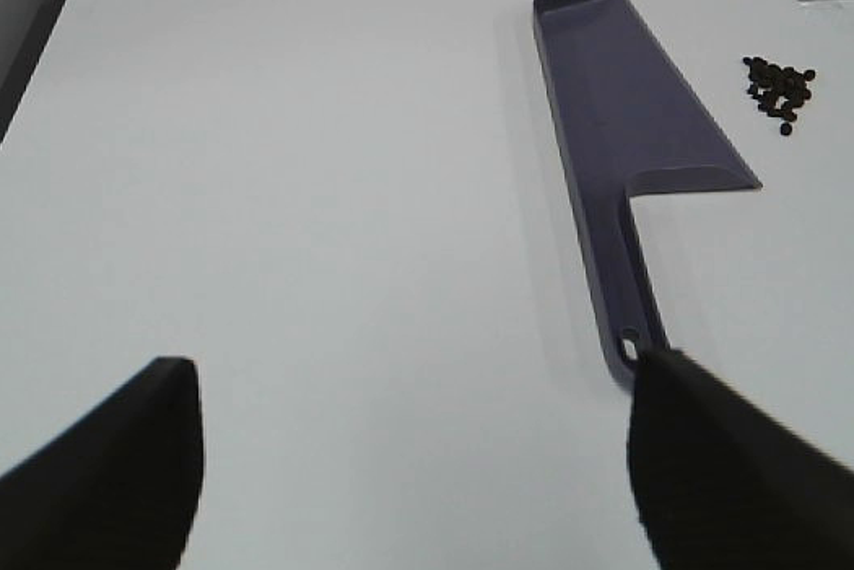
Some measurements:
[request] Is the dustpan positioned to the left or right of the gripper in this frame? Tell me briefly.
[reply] Going by the photo, right.
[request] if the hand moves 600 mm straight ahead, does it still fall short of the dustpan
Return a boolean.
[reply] False
